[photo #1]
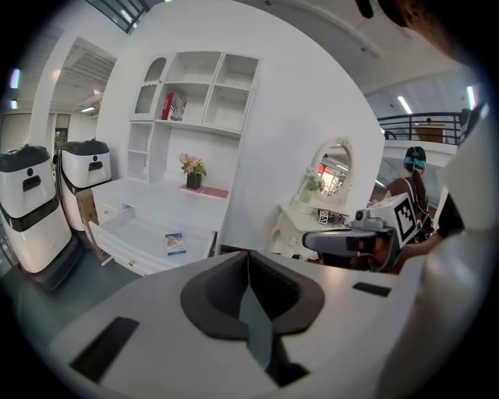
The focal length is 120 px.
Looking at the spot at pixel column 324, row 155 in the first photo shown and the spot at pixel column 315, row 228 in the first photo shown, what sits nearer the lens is the spot at pixel column 315, row 228 in the first photo shown.
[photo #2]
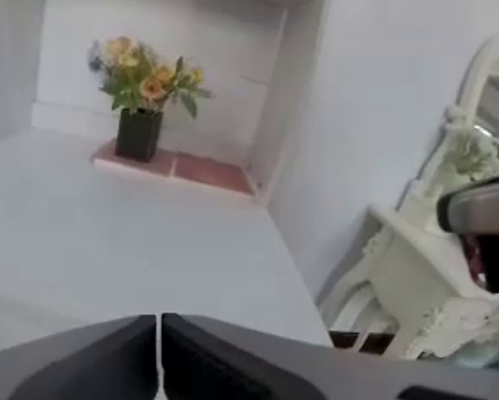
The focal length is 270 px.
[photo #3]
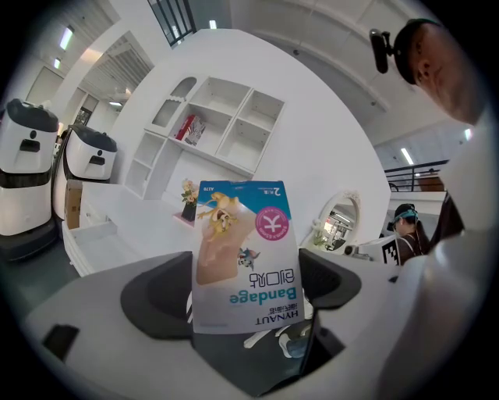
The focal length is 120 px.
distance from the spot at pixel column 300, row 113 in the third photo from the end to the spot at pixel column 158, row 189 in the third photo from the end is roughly 140 cm
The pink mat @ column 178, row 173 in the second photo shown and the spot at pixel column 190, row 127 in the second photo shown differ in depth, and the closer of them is the pink mat @ column 178, row 173 in the second photo shown.
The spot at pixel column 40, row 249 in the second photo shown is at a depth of 27 cm.
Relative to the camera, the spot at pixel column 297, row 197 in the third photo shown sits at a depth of 101 cm.
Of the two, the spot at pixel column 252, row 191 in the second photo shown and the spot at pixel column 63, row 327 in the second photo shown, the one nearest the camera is the spot at pixel column 63, row 327 in the second photo shown.
